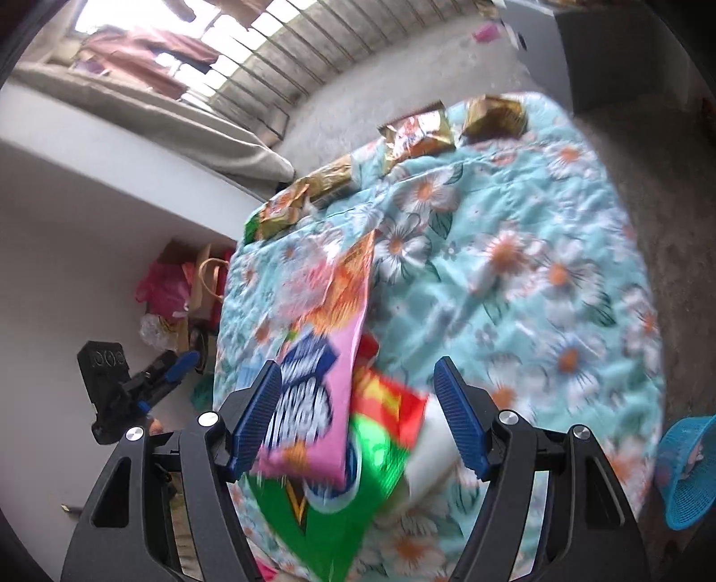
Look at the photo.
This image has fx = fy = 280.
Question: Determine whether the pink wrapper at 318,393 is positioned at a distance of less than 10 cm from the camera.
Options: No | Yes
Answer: No

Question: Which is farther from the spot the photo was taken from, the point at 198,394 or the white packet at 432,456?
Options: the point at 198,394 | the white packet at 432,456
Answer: the point at 198,394

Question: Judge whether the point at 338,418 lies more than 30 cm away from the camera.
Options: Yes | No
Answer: No

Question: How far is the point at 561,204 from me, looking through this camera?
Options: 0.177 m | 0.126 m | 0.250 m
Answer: 0.177 m

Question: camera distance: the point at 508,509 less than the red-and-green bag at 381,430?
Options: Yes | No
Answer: Yes

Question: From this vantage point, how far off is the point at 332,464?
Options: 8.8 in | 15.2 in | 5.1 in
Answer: 5.1 in

